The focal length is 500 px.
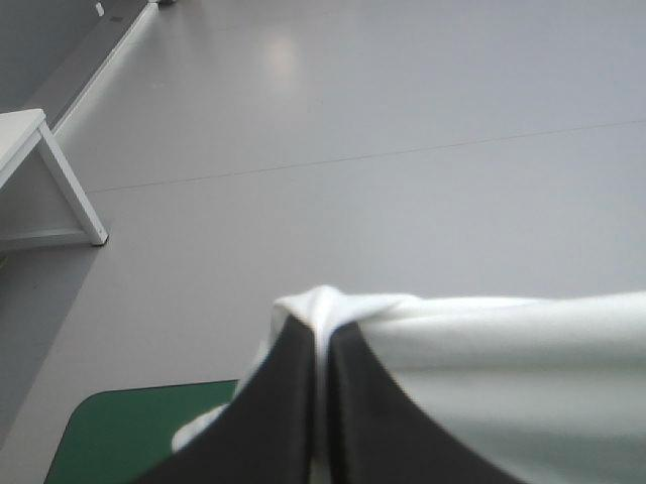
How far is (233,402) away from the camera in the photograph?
0.079 metres

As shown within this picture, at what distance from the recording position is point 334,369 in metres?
0.091

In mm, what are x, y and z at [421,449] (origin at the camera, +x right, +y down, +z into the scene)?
(13, 30, 66)

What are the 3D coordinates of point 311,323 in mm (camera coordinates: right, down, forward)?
(-2, 23, 109)

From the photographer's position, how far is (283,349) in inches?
3.79

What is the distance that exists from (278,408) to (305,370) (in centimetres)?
1.3

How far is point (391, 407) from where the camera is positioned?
0.254 feet

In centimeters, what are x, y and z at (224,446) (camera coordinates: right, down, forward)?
(-1.2, 3.0, 6.6)

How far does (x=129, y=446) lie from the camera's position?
1.785 feet

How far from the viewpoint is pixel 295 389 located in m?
0.083

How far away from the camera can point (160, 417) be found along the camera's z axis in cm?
56.4

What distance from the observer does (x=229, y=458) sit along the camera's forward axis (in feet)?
0.208

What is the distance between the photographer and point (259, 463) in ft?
0.203
